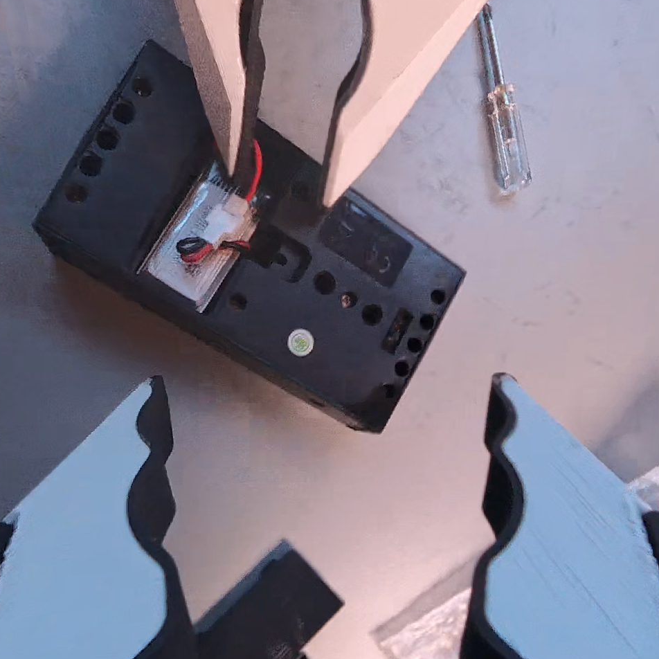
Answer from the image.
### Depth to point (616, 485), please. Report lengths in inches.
3.6 in

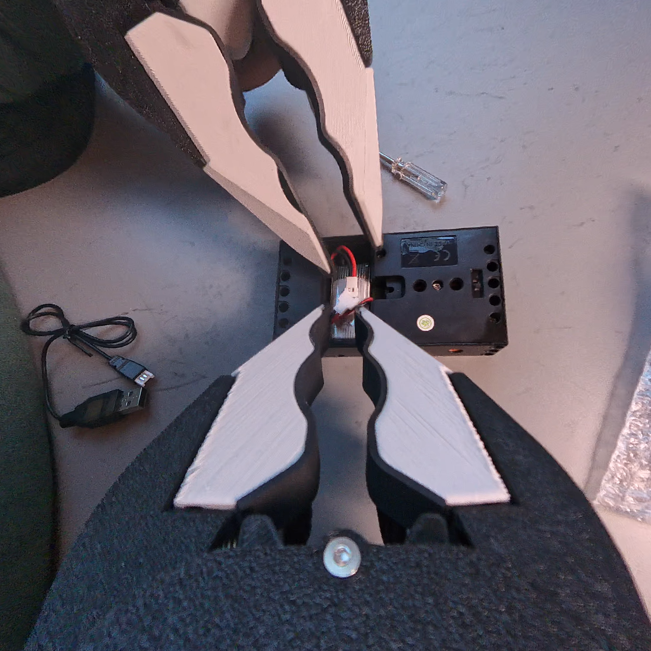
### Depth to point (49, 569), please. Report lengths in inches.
6.8 in

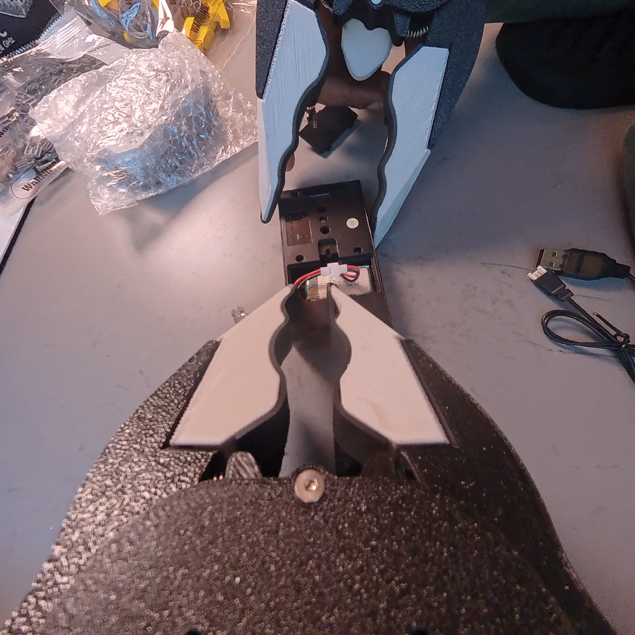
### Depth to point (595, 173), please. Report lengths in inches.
7.7 in

